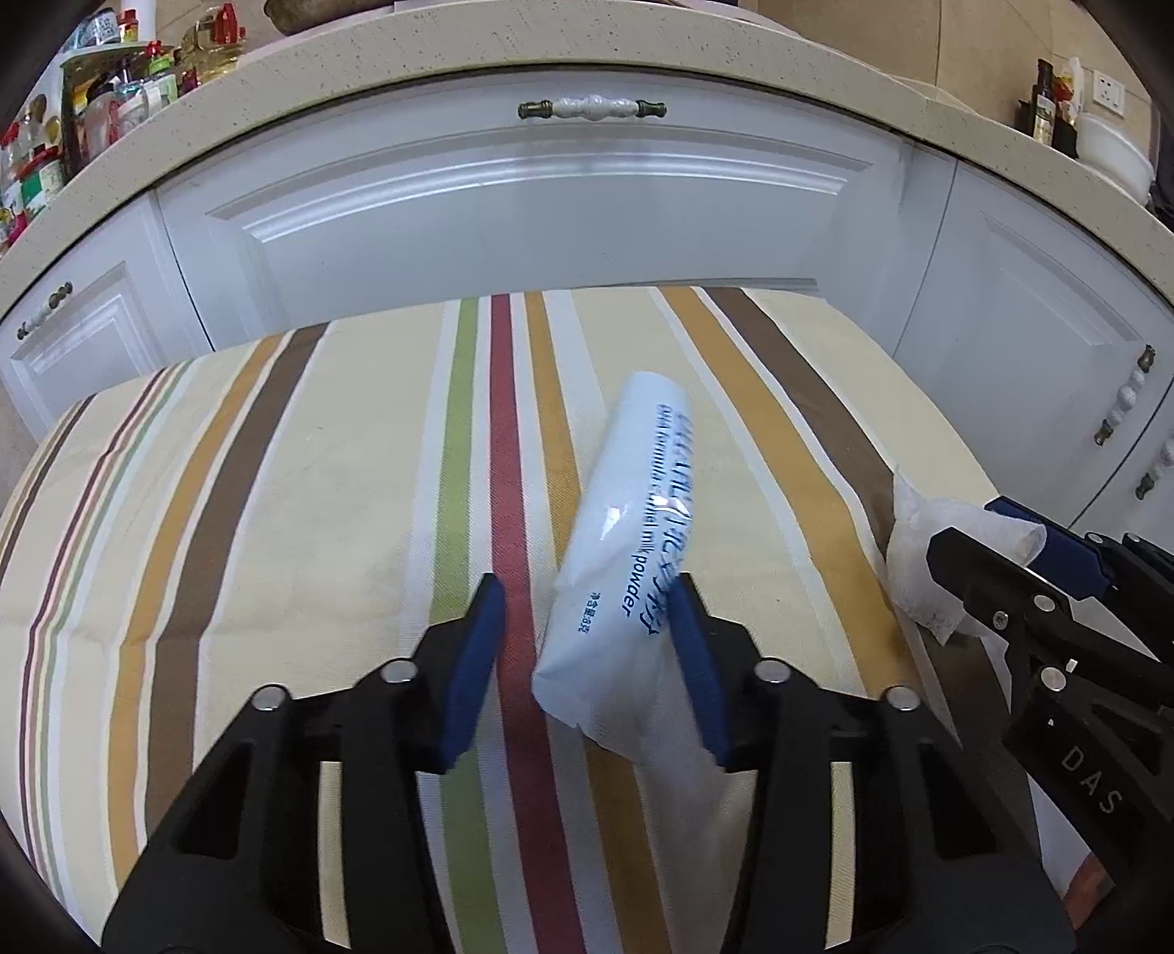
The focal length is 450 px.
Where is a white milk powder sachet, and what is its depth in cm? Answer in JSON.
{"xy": [605, 643], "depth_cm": 10.6}
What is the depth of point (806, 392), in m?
0.207
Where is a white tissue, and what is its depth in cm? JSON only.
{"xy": [919, 518], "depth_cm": 12.1}
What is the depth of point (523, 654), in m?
0.123
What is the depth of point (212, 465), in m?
0.173
